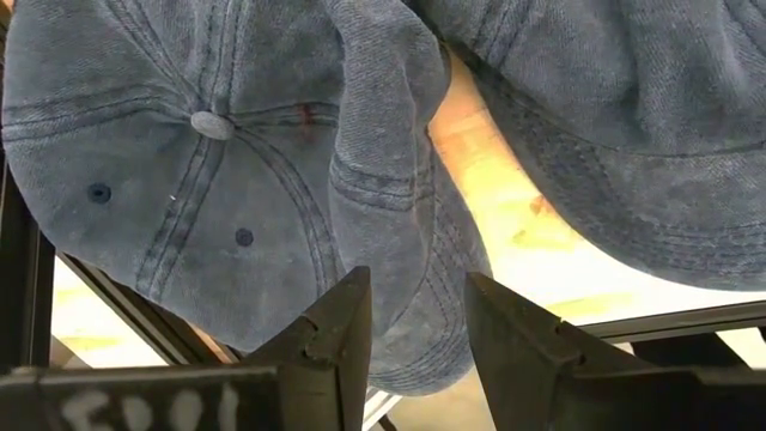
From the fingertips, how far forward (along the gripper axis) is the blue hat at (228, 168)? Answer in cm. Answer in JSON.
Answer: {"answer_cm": 8.2}
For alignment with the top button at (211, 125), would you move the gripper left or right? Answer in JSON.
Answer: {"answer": "left"}
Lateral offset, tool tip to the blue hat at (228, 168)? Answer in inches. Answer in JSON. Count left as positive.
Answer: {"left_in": 3.3}
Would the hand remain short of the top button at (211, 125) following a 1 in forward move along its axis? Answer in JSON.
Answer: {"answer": true}
